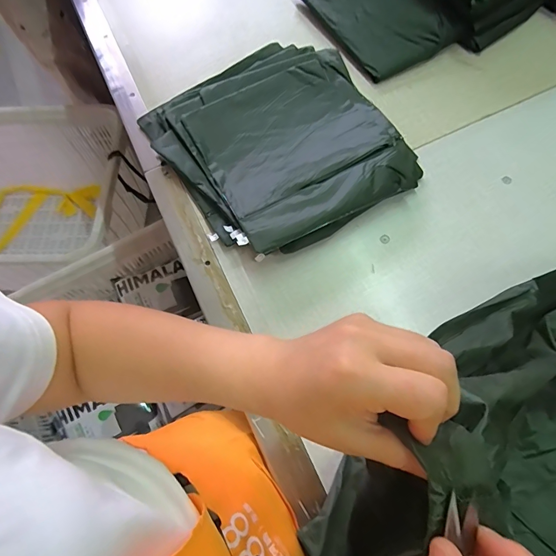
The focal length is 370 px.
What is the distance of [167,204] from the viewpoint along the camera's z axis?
0.61 meters

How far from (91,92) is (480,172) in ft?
4.30

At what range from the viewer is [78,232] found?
4.984 ft

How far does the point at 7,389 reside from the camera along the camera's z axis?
231 millimetres

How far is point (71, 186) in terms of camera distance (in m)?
1.52

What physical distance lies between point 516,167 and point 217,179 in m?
0.47

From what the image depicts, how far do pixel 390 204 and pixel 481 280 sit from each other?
16.8cm

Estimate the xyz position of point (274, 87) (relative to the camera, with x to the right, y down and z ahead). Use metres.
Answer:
(-0.005, -0.338, 0.665)

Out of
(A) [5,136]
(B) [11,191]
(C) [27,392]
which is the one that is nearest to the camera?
(C) [27,392]

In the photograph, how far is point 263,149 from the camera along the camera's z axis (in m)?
0.61

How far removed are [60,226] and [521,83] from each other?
5.166 ft

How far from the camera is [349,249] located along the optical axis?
551 millimetres

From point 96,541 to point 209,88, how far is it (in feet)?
2.21

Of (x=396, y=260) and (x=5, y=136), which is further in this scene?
(x=5, y=136)

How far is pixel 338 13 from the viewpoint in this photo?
70.2cm

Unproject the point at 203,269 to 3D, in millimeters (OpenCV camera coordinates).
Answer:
(-111, -12, 555)

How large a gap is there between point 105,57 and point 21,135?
2.608 feet

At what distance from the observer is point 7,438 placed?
188 mm

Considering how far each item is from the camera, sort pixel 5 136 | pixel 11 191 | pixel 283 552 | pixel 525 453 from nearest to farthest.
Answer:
pixel 283 552
pixel 525 453
pixel 5 136
pixel 11 191

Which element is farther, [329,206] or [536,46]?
[536,46]

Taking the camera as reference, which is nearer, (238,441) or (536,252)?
(238,441)

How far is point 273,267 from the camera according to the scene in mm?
547

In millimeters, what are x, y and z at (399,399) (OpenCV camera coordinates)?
(54, 54, 166)
